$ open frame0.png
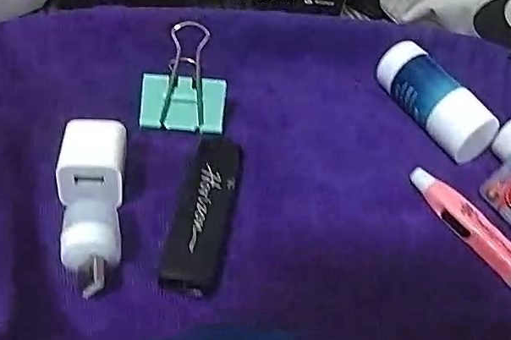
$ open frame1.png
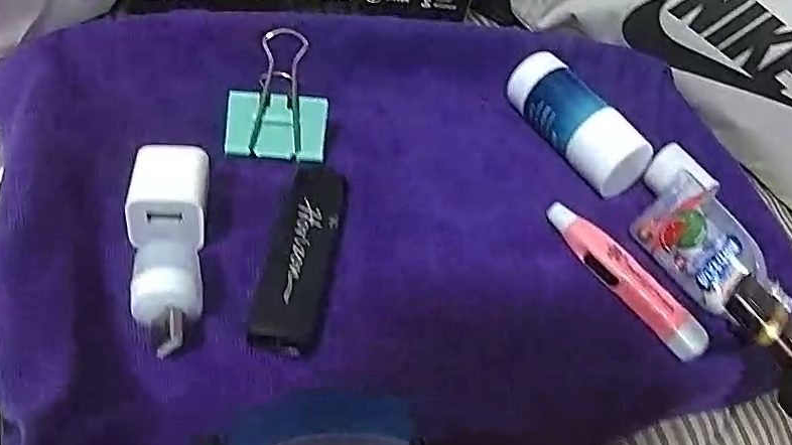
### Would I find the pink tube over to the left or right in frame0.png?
Right.

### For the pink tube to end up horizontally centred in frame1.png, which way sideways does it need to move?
Left.

